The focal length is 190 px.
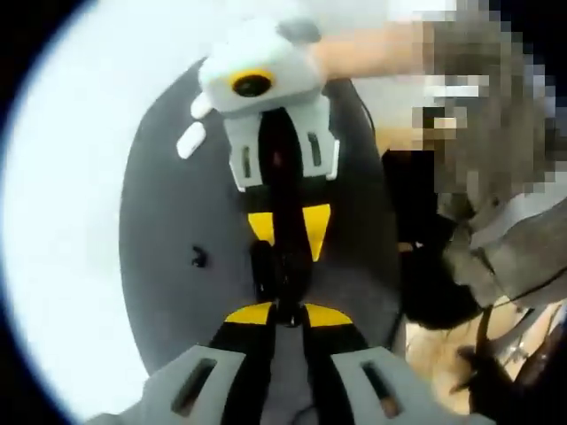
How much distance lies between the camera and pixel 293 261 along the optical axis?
0.142m

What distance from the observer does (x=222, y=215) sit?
21.4 cm

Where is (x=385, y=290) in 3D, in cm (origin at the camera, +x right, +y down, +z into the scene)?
(8.2, 6.3, 13.8)

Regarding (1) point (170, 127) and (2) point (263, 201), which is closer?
(2) point (263, 201)

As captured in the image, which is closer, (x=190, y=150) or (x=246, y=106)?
(x=246, y=106)

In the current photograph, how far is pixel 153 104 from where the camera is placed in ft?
1.507

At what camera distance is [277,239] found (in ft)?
0.486

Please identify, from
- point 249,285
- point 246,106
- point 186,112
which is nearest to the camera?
point 246,106

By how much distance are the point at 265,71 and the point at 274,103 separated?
0.034 metres

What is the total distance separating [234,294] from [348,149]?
19.7 cm

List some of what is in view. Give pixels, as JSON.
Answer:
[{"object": "plain white table", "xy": [61, 221]}]

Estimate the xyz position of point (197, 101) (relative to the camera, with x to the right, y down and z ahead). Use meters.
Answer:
(-0.160, -0.201, 0.250)

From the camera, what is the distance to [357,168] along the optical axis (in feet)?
0.526

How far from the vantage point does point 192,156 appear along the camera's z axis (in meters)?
0.261

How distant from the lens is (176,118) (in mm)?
322

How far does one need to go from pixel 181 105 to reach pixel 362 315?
1.668 ft

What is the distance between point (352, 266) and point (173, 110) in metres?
0.503

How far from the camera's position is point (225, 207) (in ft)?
0.702
